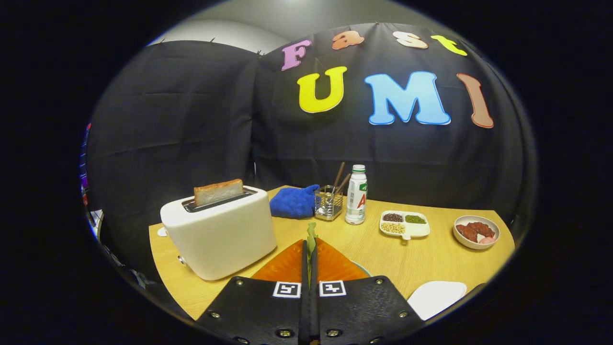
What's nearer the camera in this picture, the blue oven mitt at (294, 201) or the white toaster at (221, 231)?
white toaster

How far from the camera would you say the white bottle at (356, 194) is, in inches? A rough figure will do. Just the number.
17

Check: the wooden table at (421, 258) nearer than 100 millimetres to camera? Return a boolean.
False

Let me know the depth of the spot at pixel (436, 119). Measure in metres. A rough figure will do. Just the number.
0.44

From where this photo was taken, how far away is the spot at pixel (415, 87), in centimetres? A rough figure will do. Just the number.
45

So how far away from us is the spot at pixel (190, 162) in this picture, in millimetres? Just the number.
806

